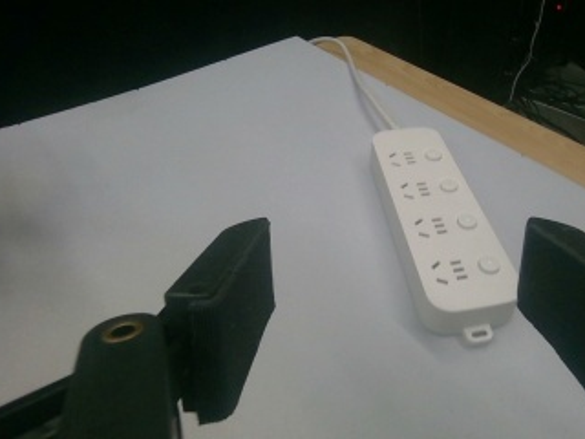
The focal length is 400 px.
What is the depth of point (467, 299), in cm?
25.6
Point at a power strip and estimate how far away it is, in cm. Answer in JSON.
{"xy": [459, 269], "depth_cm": 27.4}
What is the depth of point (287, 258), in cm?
31.8
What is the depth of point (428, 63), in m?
1.741
